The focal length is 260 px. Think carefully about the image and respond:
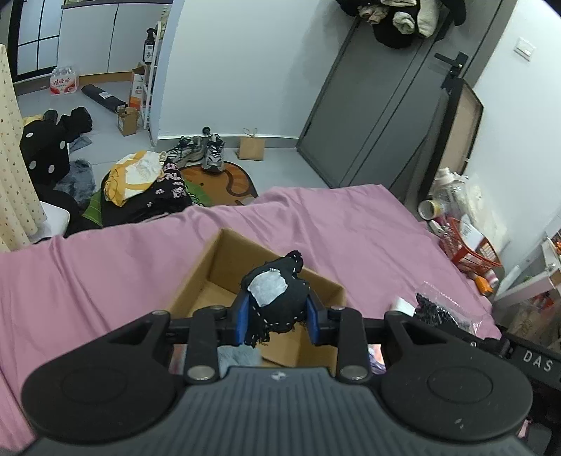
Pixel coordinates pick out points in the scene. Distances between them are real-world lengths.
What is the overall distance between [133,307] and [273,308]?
218 mm

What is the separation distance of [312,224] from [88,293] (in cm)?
36.3

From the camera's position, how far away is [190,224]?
36.6 cm

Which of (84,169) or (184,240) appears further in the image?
(84,169)

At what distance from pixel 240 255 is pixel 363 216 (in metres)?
0.331

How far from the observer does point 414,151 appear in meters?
1.020

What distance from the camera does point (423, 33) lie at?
0.708 metres

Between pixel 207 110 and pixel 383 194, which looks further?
pixel 207 110

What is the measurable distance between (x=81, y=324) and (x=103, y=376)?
256mm

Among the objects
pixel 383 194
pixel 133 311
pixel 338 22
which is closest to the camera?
pixel 133 311

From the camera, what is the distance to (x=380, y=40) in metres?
0.899

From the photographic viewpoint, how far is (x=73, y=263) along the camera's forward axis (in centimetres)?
25.4

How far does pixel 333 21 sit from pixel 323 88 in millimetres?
436

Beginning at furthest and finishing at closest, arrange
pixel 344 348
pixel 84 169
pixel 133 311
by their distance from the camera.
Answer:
pixel 84 169 → pixel 133 311 → pixel 344 348

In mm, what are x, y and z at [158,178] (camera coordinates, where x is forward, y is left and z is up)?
(848, 426, 196)

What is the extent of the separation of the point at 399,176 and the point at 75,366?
1276mm

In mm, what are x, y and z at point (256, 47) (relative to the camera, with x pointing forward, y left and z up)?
(990, 100, 870)

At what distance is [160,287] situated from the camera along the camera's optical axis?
28.9 cm

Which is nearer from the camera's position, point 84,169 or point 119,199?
point 119,199

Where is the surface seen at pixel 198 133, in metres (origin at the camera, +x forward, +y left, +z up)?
(1.233, 0.409, 0.516)

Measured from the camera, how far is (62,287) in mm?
233

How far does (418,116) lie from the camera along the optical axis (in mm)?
954

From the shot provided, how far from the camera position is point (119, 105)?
122.9 centimetres
